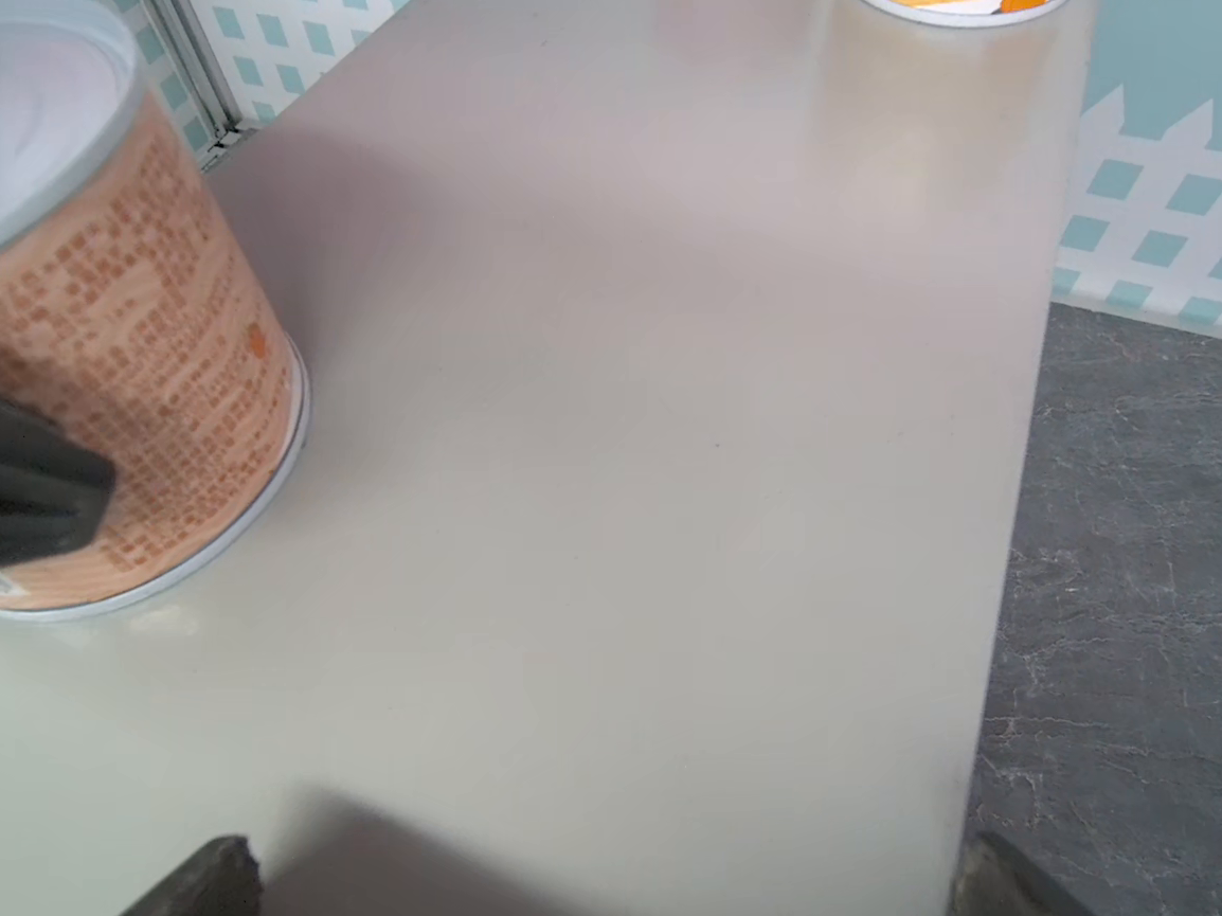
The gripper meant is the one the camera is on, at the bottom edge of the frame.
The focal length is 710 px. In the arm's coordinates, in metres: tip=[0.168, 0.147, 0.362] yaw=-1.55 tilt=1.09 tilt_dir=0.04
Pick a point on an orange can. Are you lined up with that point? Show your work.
Orange can: at (81, 313)
Going straight down, the gripper lands at: (602, 893)
Gap right in the picture ≈ -0.065 m
Gap up in the picture ≈ 0.057 m
Picture right, in the arm's axes = (cos(yaw), sin(yaw)) = (cos(-1.55), sin(-1.55)) = (0.021, -1.000)
Picture up, in the arm's axes = (-sin(yaw), cos(yaw)) = (1.000, 0.021)
Move = gap right × picture right + gap up × picture up = -0.065 × (0.021, -1.000) + 0.057 × (1.000, 0.021) = (0.056, 0.066) m
New position = tip + move = (0.168, 0.147) + (0.056, 0.066) = (0.224, 0.213) m
Distance to move = √(0.056² + 0.066²) = 0.087 m
Lined up (within 0.02 m)? 0.087 ≥ 0.02, so no
